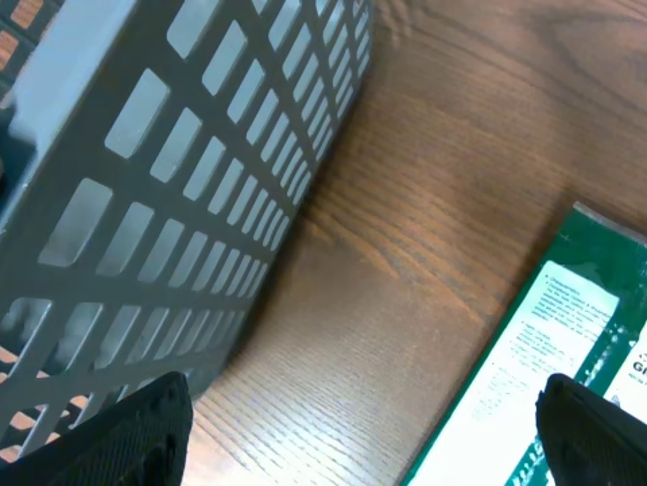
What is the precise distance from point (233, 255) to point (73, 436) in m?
0.196

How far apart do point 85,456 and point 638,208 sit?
0.373 m

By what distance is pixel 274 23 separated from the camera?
0.183m

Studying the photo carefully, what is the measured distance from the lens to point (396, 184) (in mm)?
357

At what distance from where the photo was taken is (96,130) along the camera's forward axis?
0.406ft

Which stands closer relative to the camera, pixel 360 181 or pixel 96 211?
pixel 96 211

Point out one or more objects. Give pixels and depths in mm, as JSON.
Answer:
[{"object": "pack", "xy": [613, 353], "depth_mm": 261}]

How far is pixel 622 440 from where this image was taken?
2.43 inches

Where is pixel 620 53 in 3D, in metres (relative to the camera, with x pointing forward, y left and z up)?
(0.341, -0.247, 0.157)

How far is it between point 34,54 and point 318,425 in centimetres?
29.0

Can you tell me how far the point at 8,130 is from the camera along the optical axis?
117mm

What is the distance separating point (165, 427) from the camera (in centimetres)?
9.2

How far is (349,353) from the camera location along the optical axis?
1.104ft

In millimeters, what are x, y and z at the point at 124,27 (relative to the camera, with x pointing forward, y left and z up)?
(116, 51, 55)

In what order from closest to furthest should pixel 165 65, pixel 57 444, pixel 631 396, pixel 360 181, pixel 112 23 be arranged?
pixel 57 444 → pixel 112 23 → pixel 165 65 → pixel 631 396 → pixel 360 181

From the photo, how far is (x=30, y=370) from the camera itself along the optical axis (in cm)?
14.7

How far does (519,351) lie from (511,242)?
0.089m

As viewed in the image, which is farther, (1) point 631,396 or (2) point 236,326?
(2) point 236,326
